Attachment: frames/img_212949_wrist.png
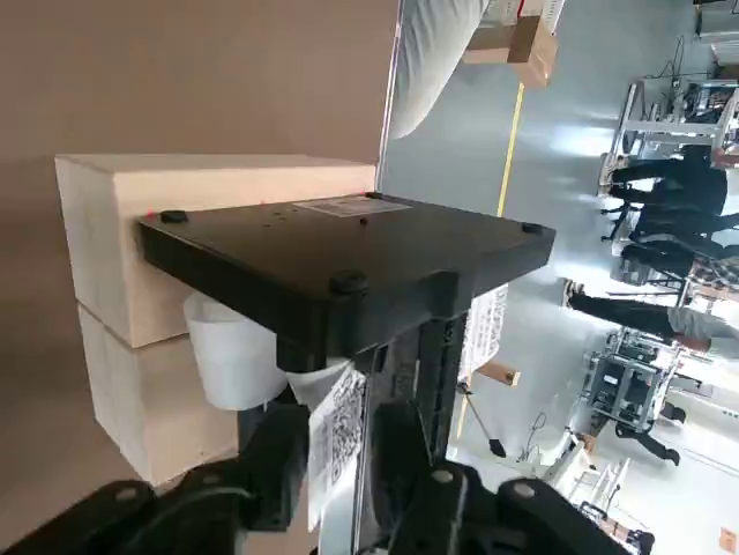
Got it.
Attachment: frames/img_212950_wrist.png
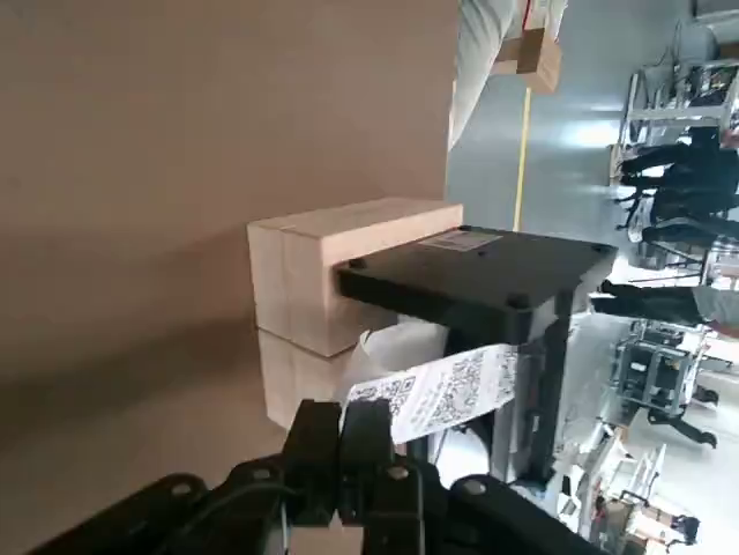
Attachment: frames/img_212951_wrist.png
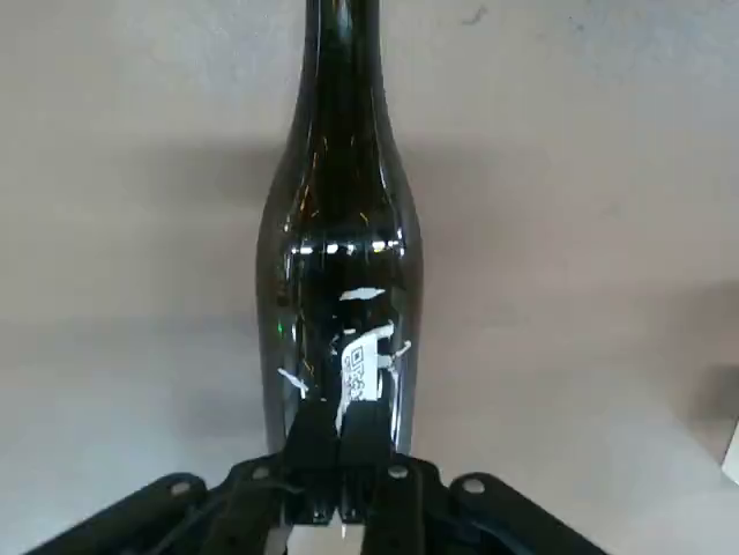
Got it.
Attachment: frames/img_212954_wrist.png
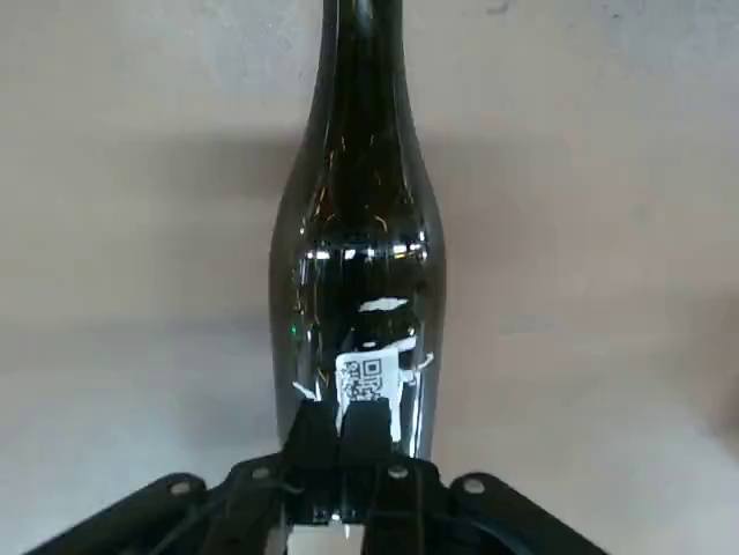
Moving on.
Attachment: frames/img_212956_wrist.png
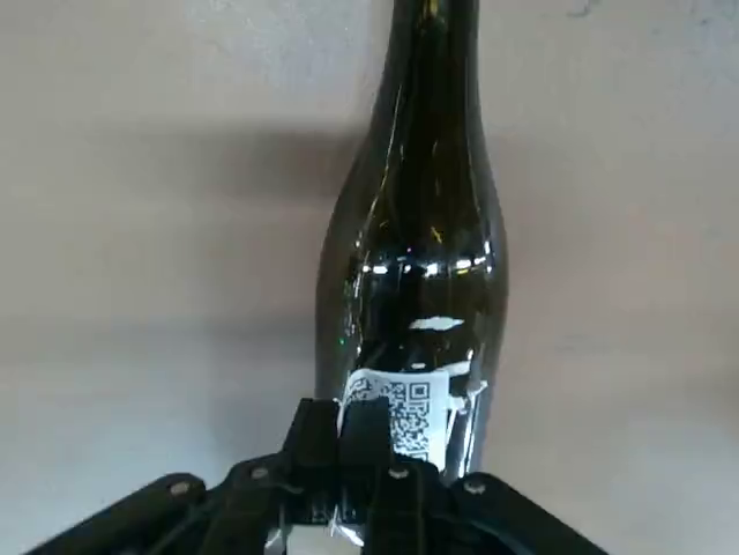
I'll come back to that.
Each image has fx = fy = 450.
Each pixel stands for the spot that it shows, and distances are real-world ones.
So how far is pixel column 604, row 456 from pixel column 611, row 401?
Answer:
~4.9 cm
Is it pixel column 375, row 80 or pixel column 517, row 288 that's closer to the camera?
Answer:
Pixel column 375, row 80
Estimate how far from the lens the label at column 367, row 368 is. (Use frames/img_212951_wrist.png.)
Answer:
~20.4 cm
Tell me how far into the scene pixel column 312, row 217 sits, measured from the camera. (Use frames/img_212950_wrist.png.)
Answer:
~40.4 cm
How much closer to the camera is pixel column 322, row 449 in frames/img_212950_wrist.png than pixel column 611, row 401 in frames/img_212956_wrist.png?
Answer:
18.6 cm
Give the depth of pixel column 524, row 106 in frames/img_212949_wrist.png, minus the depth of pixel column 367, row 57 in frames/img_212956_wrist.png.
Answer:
214.6 cm
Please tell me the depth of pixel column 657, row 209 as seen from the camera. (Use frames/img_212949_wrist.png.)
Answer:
~392.1 cm
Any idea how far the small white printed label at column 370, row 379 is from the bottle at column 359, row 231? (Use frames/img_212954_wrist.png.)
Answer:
~6.3 cm
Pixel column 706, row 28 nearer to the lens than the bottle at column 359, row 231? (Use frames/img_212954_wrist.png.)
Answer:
No
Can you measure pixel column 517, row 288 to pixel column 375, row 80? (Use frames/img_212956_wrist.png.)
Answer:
~13.5 cm
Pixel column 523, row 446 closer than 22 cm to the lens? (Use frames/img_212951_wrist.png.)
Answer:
No
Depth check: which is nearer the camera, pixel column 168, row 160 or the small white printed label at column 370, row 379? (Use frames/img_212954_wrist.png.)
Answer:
The small white printed label at column 370, row 379
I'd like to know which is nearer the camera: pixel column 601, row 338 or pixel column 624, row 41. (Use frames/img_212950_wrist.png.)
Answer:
Pixel column 624, row 41
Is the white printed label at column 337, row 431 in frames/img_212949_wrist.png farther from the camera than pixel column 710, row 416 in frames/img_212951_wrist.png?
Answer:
No
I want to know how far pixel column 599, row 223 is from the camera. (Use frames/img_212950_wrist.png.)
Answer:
~382.1 cm
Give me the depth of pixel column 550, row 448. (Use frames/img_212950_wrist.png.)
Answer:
~32.7 cm
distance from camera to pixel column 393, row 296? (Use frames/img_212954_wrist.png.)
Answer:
~18.8 cm
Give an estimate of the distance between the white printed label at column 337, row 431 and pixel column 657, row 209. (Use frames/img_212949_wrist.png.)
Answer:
~457.1 cm
